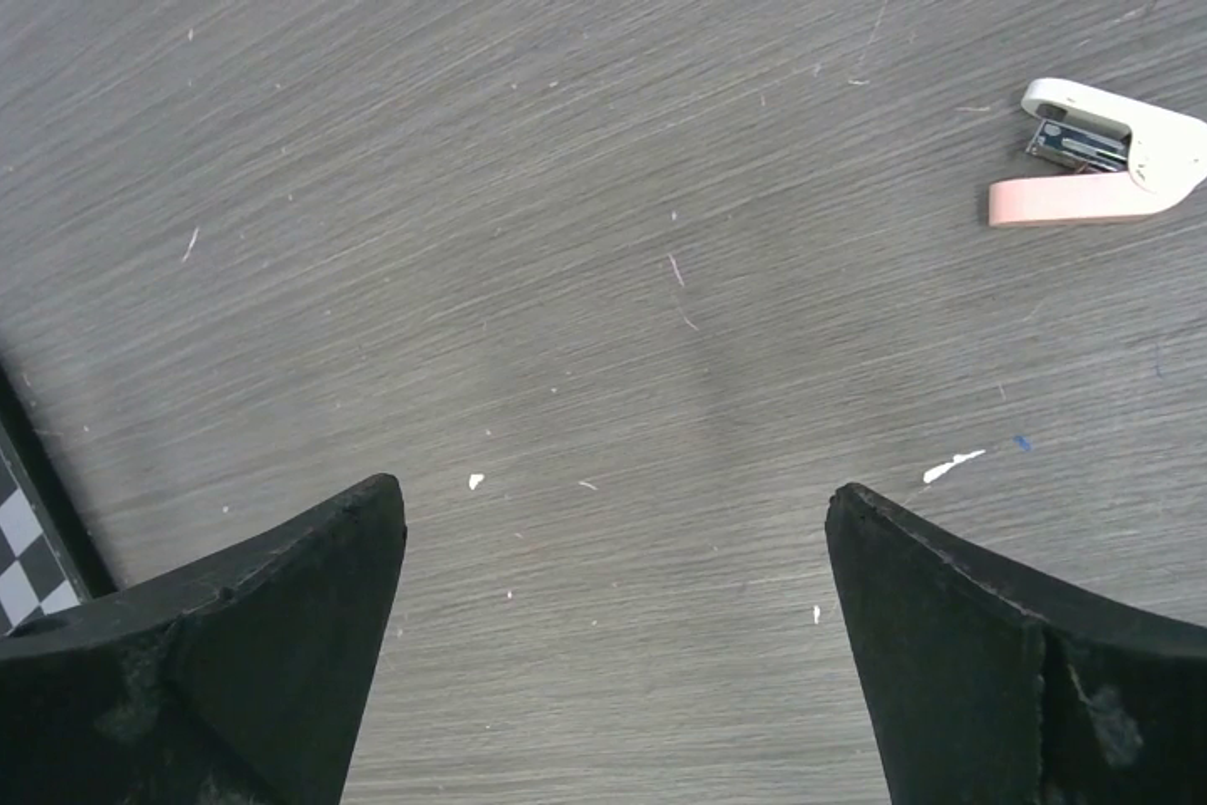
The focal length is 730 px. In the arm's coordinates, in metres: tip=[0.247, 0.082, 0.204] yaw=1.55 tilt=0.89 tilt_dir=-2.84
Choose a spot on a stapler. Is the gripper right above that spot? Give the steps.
Stapler: pixel (1137, 150)
Spot straight below the gripper: (775, 434)
Error right in the picture: about 0.132 m
Error up in the picture: about 0.105 m
Picture right, in the arm's axes = (cos(yaw), sin(yaw)) = (cos(1.55), sin(1.55)) = (0.021, 1.000)
Picture up, in the arm's axes = (-sin(yaw), cos(yaw)) = (-1.000, 0.021)
Move = error right * picture right + error up * picture up = 0.132 * (0.021, 1.000) + 0.105 * (-1.000, 0.021) = (-0.102, 0.134) m
Target = tip + move = (0.247, 0.082) + (-0.102, 0.134) = (0.145, 0.216) m
Length of the move = sqrt((-0.102)^2 + 0.134^2) = 0.168 m
Lined up (within 0.02 m)? 0.168 >= 0.02, so no
